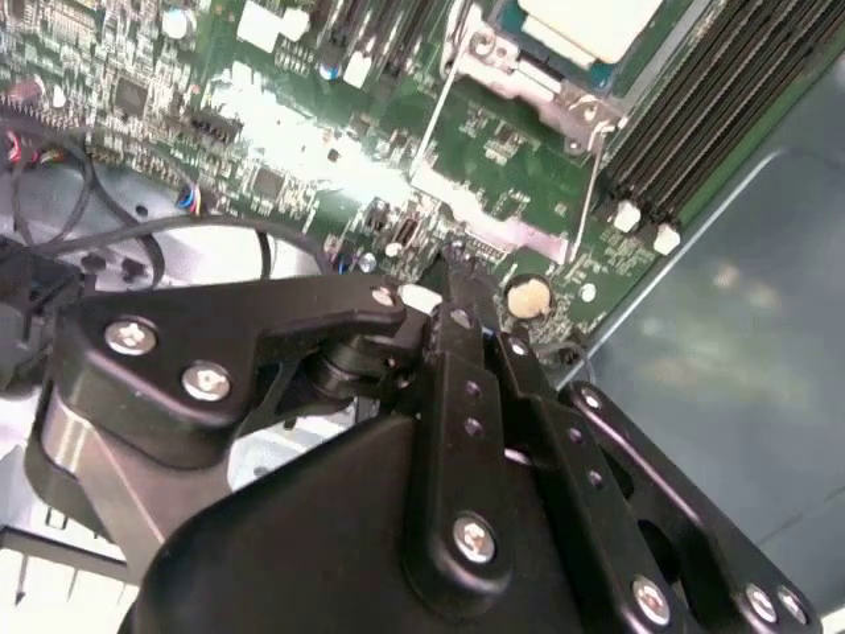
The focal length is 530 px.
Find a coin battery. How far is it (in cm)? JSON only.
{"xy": [526, 299], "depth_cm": 23.6}
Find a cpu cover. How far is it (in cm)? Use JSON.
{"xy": [518, 77], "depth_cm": 18.4}
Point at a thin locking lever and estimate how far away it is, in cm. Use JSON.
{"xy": [439, 112], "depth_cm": 19.8}
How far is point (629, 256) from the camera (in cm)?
22.9
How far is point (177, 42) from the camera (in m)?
0.187
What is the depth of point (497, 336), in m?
0.130
